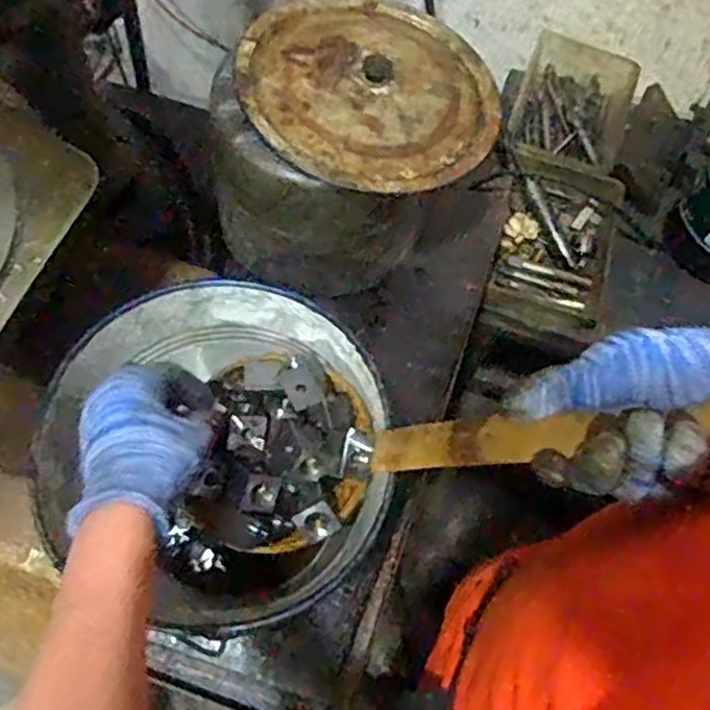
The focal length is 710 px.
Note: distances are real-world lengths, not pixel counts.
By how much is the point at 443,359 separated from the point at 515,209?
0.376 metres

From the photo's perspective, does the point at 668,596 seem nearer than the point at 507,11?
Yes

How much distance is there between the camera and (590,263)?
41.21 inches

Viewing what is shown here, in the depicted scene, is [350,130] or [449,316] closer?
[350,130]

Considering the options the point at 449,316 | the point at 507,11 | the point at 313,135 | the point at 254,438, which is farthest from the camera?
the point at 507,11

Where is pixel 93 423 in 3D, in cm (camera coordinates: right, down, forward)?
(-15.1, 4.0, 40.7)

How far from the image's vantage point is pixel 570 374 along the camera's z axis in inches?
12.80

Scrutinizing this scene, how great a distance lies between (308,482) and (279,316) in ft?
0.438

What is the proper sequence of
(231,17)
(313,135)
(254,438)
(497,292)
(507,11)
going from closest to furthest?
1. (254,438)
2. (313,135)
3. (497,292)
4. (231,17)
5. (507,11)

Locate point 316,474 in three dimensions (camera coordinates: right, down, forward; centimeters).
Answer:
(-2.6, 8.2, 48.2)

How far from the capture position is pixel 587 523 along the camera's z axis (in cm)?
38.4

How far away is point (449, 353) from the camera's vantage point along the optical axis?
808 mm

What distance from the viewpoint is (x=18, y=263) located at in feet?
1.631

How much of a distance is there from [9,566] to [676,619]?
53.5cm

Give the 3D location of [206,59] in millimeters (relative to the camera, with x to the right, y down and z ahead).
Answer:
(-271, -540, 1295)

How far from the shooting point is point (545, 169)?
107.6 centimetres

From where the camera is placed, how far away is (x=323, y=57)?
0.680 meters

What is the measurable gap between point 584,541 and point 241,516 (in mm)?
222

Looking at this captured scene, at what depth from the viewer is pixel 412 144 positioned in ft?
2.170

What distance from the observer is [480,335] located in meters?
1.102

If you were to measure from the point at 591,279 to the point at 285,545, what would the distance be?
0.725 m

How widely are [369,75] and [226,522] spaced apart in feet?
1.439

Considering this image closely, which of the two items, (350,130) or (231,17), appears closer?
(350,130)
